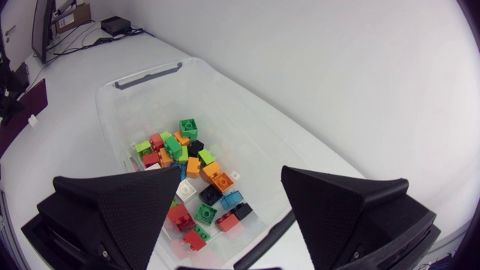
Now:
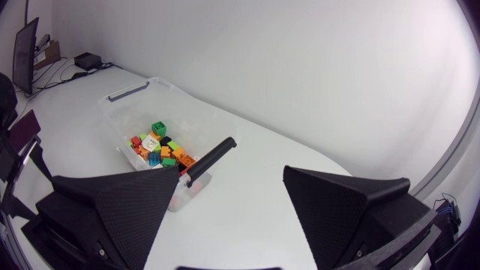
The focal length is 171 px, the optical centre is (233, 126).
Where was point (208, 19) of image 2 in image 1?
out of view
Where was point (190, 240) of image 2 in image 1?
out of view
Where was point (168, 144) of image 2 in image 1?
[199, 153]
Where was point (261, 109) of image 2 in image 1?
[320, 116]
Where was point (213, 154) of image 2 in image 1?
[280, 229]
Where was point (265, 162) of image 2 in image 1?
hidden
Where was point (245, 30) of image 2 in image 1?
[321, 13]
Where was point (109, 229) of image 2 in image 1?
on the gripper
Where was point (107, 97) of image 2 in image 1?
[114, 84]
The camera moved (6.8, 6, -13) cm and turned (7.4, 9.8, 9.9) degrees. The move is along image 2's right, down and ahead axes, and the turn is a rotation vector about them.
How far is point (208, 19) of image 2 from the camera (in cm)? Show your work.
In image 1: out of view, so can't triangulate
Estimated depth ≈ 51.0 cm
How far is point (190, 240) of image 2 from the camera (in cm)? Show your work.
In image 1: out of view, so can't triangulate
Estimated depth ≈ 29.1 cm
